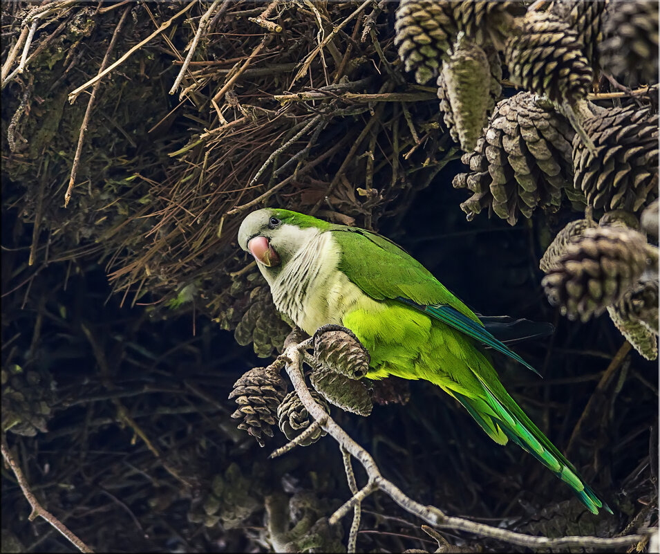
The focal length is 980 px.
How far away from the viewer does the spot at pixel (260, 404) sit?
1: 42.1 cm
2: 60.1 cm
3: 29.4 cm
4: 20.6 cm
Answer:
2
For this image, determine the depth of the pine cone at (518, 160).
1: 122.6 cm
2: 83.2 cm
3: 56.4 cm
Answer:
3
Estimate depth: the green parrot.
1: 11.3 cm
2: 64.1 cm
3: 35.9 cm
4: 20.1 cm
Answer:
2
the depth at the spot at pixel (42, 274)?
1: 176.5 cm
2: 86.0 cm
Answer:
2
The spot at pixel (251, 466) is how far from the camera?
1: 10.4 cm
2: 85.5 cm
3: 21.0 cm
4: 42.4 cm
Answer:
2
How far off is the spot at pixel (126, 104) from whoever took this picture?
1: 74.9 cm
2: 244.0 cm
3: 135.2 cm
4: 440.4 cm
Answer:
1
